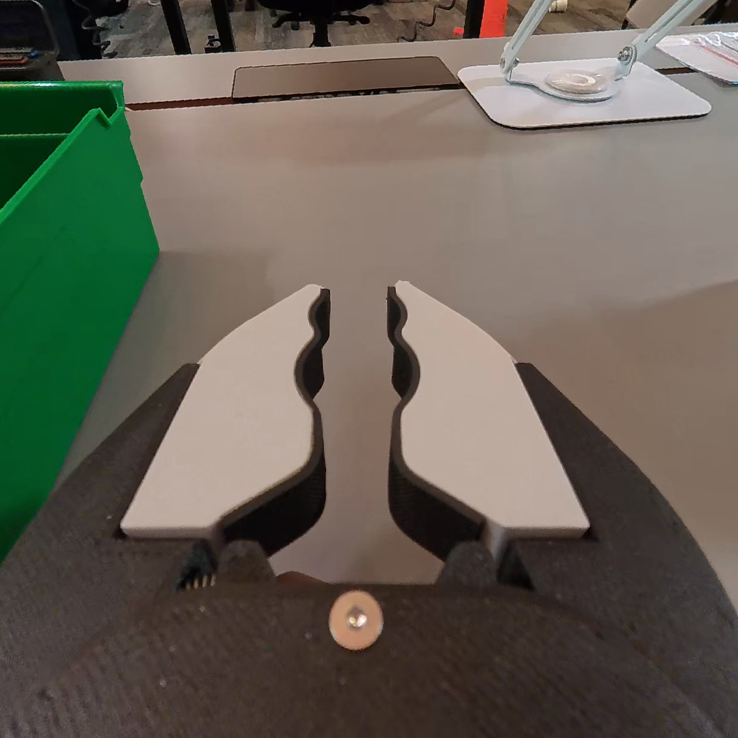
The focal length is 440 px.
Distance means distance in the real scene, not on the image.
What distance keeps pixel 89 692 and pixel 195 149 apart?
42.0cm

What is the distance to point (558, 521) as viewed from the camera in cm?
6.8

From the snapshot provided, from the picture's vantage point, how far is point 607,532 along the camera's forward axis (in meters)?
0.067

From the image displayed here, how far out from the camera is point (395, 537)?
18.4 cm

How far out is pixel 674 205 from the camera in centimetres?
32.0

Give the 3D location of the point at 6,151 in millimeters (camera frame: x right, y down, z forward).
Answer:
(-204, -124, 233)

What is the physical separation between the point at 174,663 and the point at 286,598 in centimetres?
1.3

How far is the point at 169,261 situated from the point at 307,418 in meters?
0.248

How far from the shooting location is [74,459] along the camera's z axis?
202 mm

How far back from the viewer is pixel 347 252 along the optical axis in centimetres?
28.9

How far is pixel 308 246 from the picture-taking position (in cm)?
29.2

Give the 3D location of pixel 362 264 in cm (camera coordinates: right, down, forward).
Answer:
(-0.4, -7.1, 28.2)

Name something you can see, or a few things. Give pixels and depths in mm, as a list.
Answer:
- green bin (8,277): 148 mm

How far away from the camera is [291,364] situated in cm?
9.4
